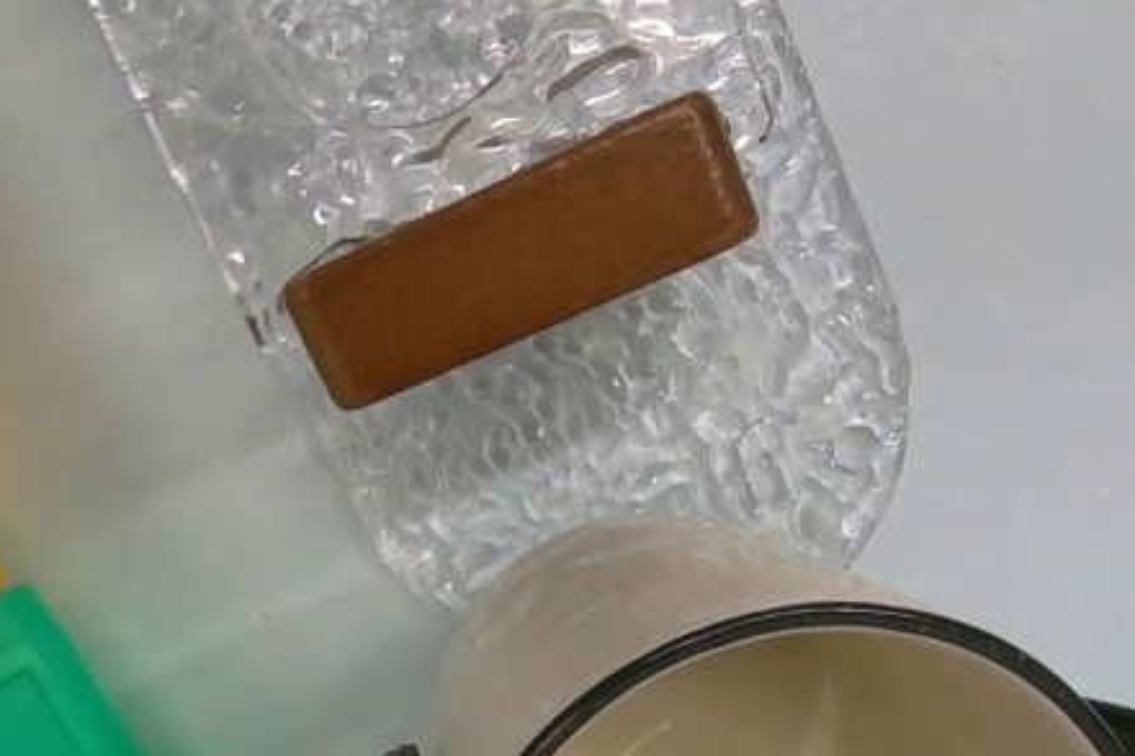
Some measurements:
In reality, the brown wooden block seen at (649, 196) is 0.019 m wide.
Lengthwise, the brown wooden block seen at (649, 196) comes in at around 0.060 m.
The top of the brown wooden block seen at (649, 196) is 0.084 m above the tabletop.
